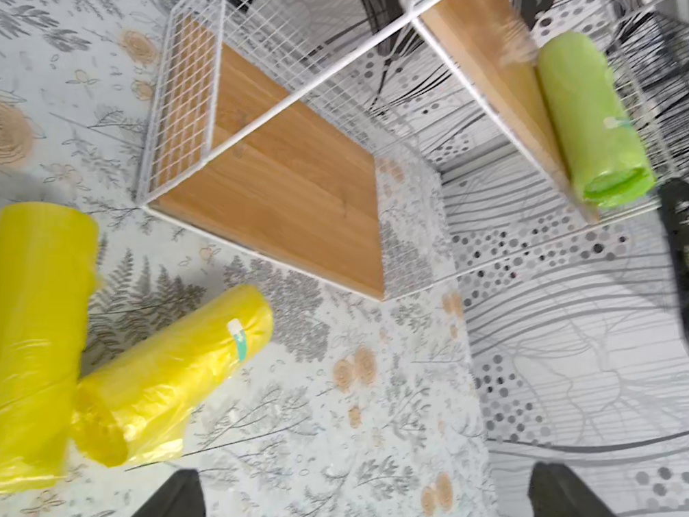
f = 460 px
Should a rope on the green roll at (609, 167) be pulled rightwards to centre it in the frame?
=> No.
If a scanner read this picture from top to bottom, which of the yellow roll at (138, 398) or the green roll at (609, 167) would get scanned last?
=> The yellow roll.
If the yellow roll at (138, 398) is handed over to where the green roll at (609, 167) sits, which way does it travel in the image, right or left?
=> Right.
